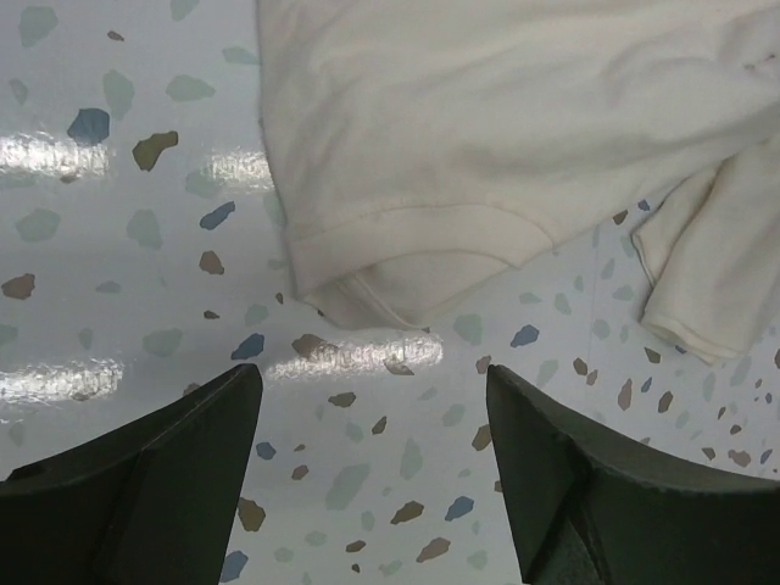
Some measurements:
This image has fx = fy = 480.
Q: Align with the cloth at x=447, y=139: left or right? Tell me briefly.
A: Easy: right.
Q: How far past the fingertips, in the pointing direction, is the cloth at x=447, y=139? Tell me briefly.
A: About 9.4 cm, forward only.
